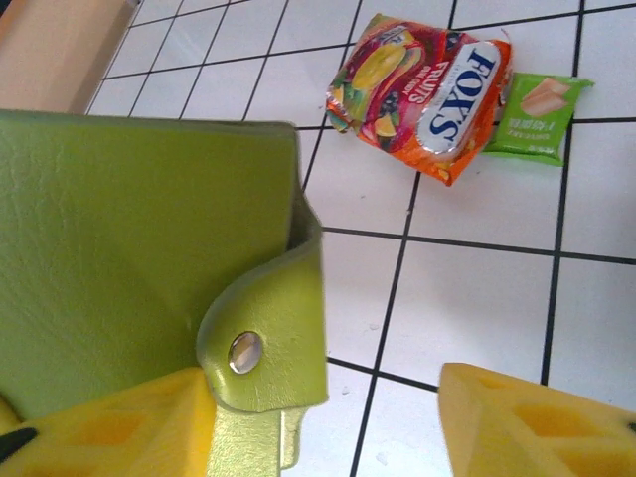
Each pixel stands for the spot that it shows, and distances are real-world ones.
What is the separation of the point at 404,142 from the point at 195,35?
385 millimetres

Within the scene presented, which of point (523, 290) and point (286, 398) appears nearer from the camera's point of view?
point (286, 398)

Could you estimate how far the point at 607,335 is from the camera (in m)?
0.221

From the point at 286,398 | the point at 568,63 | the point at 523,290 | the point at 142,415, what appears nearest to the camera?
the point at 142,415

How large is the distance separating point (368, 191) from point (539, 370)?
174 millimetres

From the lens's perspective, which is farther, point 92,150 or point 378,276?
point 378,276

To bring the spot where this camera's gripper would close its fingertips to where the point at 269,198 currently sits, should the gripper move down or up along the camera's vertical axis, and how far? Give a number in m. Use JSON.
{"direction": "up", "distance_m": 0.044}

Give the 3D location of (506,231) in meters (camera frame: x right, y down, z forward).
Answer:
(0.128, -0.008, 0.265)

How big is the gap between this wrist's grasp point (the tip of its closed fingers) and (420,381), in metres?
0.181

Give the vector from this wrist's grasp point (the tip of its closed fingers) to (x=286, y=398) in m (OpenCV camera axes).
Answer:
(-0.009, 0.003, 0.000)

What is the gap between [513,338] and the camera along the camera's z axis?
0.240 metres

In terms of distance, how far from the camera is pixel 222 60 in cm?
47.2

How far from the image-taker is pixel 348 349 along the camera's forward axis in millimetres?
281

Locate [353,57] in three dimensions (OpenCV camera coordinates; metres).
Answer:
(0.030, -0.155, 0.326)

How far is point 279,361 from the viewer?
3.54 inches

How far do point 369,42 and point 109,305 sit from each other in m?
0.311

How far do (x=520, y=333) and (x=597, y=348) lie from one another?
40mm

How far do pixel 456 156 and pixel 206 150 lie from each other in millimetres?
225

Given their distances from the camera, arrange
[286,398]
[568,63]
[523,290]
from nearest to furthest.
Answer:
[286,398] < [523,290] < [568,63]

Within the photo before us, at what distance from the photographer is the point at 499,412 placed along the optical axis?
0.217ft

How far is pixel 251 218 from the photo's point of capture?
0.085 m

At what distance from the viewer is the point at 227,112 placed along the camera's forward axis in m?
0.432

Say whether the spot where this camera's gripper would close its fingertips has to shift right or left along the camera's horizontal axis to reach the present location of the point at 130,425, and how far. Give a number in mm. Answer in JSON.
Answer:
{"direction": "left", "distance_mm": 36}

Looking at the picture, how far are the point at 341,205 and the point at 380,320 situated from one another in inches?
4.01

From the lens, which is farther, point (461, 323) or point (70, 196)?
point (461, 323)

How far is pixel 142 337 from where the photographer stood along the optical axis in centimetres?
8.8

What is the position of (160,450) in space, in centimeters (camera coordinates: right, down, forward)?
(-2.6, 3.5, 6.5)
